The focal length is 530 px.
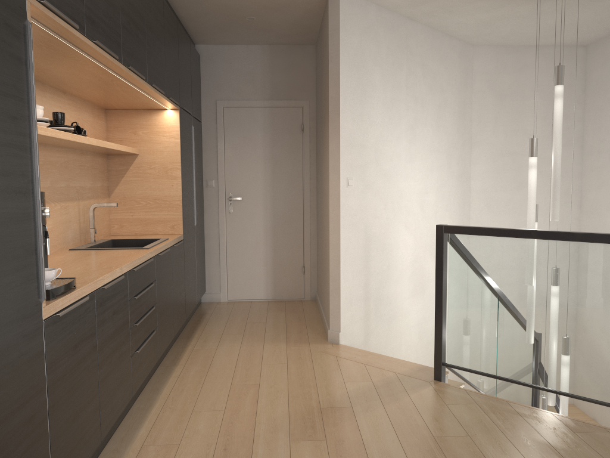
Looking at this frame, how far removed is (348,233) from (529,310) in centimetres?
156

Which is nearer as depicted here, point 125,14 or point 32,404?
point 32,404

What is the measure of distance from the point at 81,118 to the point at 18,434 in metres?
2.66

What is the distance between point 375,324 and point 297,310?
101cm

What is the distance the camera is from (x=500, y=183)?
18.8 feet

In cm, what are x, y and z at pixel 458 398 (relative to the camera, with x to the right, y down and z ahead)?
(91, 100, 311)

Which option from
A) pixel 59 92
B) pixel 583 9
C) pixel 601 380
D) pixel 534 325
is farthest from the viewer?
pixel 583 9

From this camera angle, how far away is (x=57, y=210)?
334cm

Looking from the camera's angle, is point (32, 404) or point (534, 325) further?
point (534, 325)

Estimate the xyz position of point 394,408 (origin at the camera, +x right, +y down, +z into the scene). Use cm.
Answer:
(51, 101, 298)

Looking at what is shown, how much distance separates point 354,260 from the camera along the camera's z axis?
4.24 m

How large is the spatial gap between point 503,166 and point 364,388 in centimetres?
345

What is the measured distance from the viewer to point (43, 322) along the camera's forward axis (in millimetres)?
1815

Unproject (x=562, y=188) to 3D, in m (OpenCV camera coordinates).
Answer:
(2.81, -0.45, 5.77)

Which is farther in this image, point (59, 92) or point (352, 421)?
point (59, 92)

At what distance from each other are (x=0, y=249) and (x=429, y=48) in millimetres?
4314

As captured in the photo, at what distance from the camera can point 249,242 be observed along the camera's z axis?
18.6 feet

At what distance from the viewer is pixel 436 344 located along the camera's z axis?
3373 millimetres

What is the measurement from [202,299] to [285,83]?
8.04 feet

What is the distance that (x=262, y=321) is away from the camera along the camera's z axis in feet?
16.0

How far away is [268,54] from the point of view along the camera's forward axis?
5501 mm

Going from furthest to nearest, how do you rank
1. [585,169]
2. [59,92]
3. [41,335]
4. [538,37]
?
[585,169] → [538,37] → [59,92] → [41,335]

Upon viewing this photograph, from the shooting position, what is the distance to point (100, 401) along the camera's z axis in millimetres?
2371
